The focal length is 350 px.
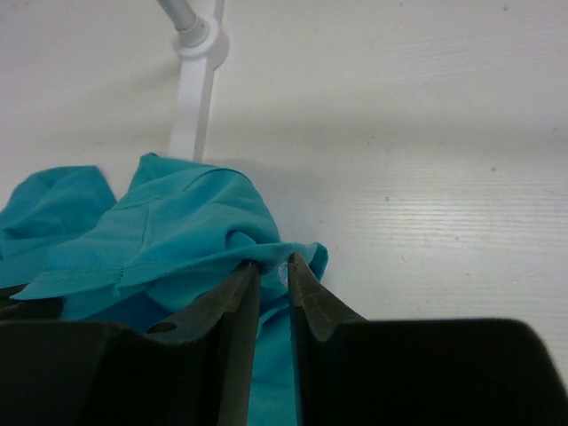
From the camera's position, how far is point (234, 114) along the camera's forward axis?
36.5 cm

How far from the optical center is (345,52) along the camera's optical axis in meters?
0.34

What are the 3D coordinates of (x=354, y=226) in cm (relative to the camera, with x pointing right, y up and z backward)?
(5.9, -1.0, -30.2)

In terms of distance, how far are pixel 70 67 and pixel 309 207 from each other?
386 mm

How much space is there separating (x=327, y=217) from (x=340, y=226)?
14mm

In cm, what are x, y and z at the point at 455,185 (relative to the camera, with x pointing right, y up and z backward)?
(14.0, 2.5, -28.7)

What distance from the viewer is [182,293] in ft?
0.58

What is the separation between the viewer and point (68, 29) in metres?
0.48

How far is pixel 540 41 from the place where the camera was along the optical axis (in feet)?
0.97

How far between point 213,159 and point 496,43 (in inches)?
11.06

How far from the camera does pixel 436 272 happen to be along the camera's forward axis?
0.28 metres

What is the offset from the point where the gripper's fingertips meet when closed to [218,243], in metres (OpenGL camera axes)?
(-0.027, 0.006, -0.020)

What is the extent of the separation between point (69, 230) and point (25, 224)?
0.05 m

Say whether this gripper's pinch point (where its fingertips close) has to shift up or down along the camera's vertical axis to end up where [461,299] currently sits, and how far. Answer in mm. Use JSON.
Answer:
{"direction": "down", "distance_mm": 45}

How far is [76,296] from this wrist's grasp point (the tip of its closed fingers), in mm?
89

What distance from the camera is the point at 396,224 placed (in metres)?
0.29

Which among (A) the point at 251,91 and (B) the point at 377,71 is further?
(A) the point at 251,91

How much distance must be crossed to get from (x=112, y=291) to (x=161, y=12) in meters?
0.40

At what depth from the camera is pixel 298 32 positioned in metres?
0.37

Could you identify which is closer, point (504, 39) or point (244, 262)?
point (244, 262)

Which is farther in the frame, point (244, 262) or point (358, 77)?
point (358, 77)

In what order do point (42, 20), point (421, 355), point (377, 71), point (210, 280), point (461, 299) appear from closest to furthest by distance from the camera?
point (421, 355)
point (210, 280)
point (461, 299)
point (377, 71)
point (42, 20)

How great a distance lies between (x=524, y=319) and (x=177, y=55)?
0.40 metres

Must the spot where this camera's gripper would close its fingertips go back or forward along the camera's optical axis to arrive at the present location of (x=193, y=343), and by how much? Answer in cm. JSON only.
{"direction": "back", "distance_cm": 8.6}

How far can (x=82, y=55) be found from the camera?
0.46 meters

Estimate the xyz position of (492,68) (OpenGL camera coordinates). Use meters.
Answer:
(0.179, 0.127, -0.300)

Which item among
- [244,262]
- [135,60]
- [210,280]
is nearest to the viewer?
[244,262]
